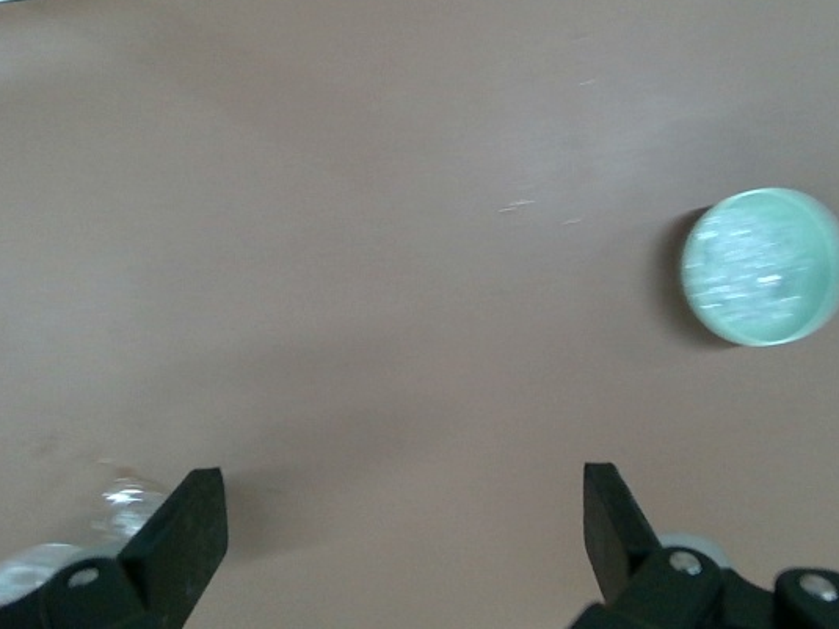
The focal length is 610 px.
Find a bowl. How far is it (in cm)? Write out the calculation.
Position in the image: (764, 269)
Endpoints: (765, 189), (765, 345)
Size in the image = 345 - 189 = 156 px
Real size ≈ 13.7 cm
Depth = focal length × real size / size in the image = 610 × 13.7 / 156 = 53.6 cm
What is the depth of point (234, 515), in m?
0.561
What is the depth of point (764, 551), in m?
0.572
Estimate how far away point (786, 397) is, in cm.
57.0
